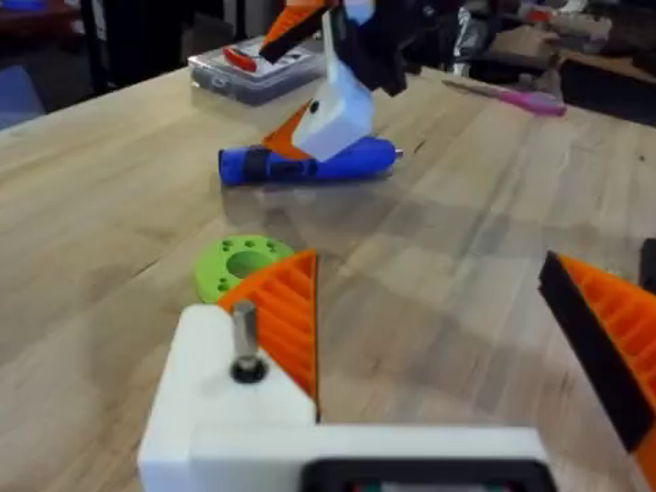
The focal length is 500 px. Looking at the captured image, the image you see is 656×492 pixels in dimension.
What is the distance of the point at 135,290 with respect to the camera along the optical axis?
15.80 inches

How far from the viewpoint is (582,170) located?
0.682 m

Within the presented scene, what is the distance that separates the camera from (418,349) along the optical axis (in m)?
0.387

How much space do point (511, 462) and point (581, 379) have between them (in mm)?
344

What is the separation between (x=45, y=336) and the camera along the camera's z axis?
354mm

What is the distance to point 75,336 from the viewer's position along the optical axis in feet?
1.171

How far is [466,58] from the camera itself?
144.2 centimetres

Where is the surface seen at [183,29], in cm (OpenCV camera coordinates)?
(-69.4, -104.2, 238.4)

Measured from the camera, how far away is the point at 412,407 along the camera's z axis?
1.127 feet

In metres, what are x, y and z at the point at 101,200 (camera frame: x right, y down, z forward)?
(-0.230, -0.046, 0.499)

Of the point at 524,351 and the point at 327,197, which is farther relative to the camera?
the point at 327,197

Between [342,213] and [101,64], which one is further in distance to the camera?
[101,64]

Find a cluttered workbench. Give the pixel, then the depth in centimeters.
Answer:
[644,75], 161.7 centimeters

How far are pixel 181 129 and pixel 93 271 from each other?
0.951ft

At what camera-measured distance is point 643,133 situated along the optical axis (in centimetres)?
81.4

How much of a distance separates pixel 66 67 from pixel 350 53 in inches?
125.82

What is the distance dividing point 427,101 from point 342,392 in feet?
1.989

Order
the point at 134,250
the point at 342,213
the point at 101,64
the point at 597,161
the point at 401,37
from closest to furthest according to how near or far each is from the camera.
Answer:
the point at 401,37 → the point at 134,250 → the point at 342,213 → the point at 597,161 → the point at 101,64
